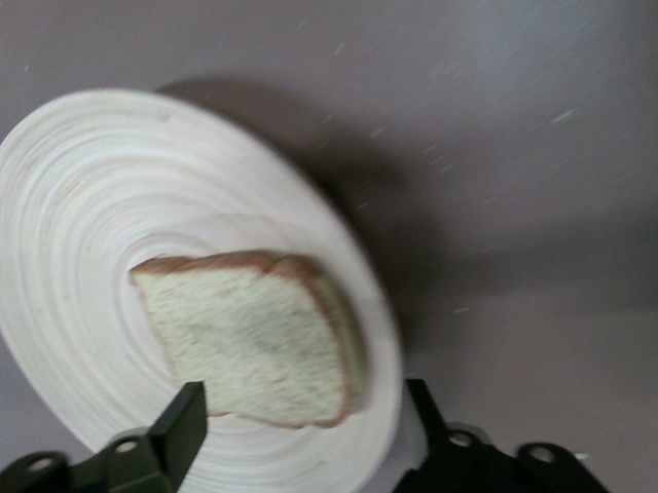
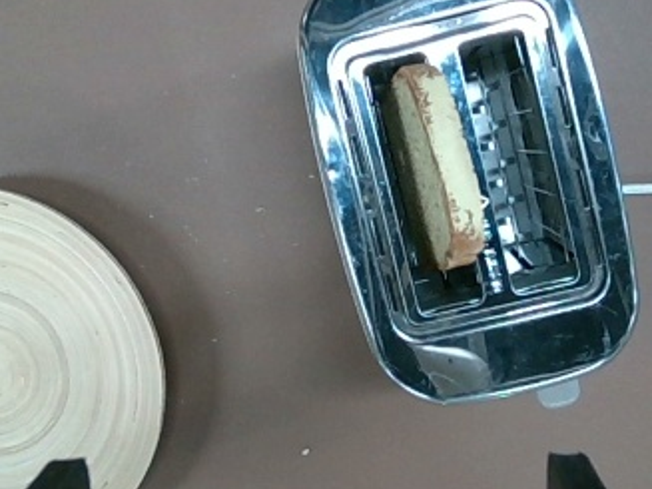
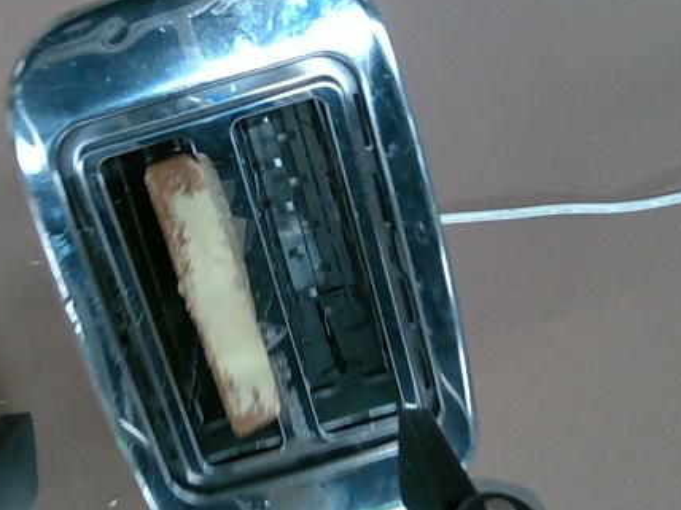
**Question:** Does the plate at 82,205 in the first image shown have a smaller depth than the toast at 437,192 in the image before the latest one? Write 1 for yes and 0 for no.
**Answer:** 1

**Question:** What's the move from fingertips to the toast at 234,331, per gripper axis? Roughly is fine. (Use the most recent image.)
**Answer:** Right: 3 mm, up: 6 mm, forward: 55 mm.

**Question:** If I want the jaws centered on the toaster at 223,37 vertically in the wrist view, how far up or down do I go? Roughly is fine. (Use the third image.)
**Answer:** Up: 111 mm.

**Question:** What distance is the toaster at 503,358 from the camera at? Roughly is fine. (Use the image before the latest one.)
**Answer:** 416 mm.

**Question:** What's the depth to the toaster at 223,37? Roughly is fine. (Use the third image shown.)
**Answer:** 226 mm.

